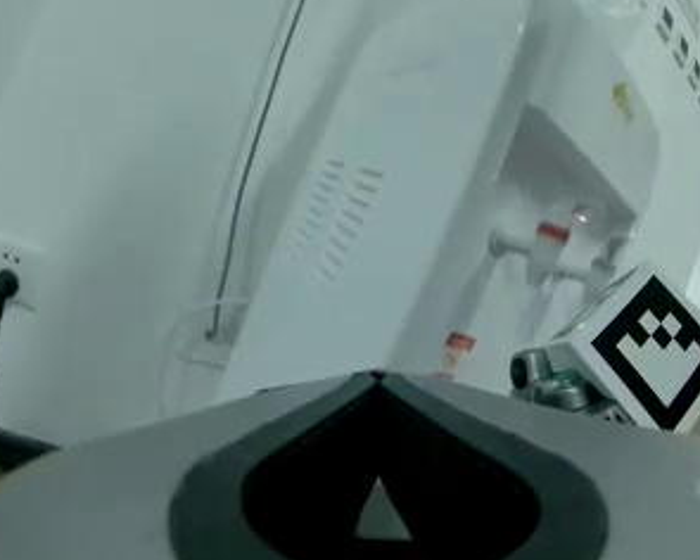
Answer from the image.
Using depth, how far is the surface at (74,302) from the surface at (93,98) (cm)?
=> 27.1cm
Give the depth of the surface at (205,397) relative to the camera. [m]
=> 0.548m
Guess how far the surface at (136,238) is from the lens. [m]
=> 0.437m
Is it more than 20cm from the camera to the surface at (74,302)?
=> yes
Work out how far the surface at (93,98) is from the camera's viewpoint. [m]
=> 0.354m
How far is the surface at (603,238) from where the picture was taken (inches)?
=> 13.1in
